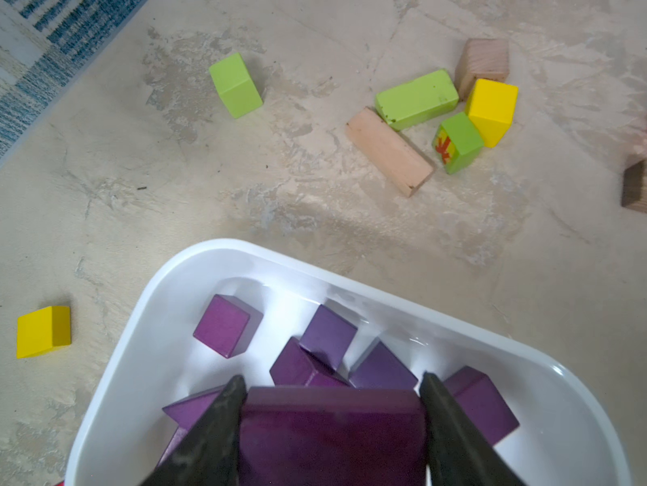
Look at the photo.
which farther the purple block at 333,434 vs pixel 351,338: pixel 351,338
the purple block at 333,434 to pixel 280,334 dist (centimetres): 12.9
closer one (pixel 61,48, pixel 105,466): pixel 105,466
